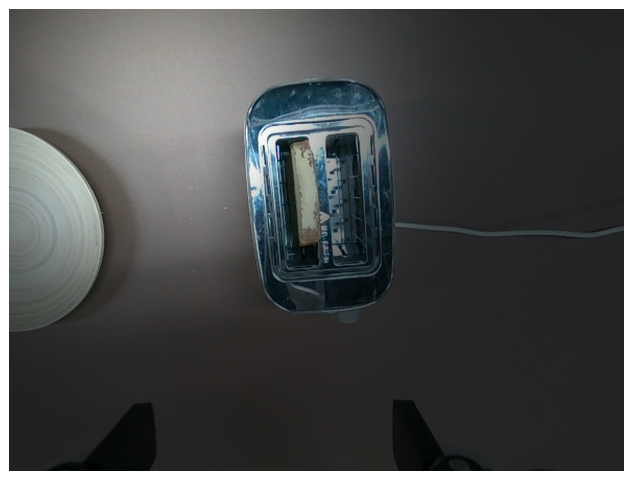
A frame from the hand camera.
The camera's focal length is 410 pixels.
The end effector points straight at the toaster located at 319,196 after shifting 34 millimeters to the right and 97 millimeters up.
